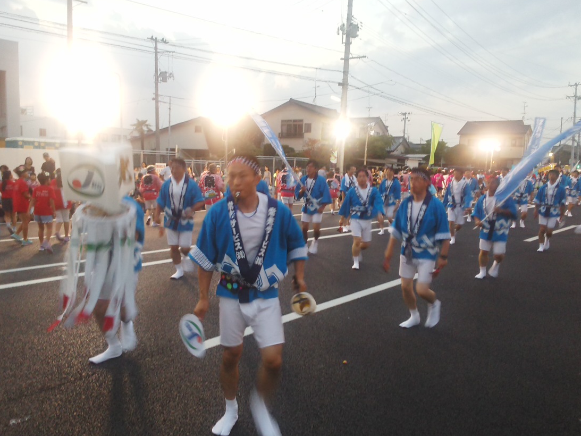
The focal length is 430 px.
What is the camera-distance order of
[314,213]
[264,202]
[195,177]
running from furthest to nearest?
[195,177] → [314,213] → [264,202]

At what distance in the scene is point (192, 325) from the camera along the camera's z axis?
2950 millimetres

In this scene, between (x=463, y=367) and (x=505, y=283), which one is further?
(x=505, y=283)

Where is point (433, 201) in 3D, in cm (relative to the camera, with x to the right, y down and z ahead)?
(165, -19, 494)

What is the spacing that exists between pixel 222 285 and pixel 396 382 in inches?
79.4

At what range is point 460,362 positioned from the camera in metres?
4.37

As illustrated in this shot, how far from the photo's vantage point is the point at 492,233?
7.56 metres

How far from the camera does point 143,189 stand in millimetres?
13242

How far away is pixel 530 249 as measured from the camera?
11.0m

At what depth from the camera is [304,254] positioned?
319cm

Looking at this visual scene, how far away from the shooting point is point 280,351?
9.51 feet

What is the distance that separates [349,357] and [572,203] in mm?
16470

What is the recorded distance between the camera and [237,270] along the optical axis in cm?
289

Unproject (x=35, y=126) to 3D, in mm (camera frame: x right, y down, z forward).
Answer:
(-28197, -10072, 47898)

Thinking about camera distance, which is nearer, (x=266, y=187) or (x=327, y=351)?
(x=327, y=351)

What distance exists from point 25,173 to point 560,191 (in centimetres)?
1304

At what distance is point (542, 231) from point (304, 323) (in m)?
8.13

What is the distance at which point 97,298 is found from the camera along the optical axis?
3536 millimetres

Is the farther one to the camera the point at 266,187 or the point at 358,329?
the point at 266,187

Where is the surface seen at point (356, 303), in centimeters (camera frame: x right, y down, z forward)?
(94, 123, 614)

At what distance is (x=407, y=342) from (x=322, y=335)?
0.96 metres

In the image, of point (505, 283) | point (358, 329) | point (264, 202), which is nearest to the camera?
point (264, 202)

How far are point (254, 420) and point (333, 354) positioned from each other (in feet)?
4.51
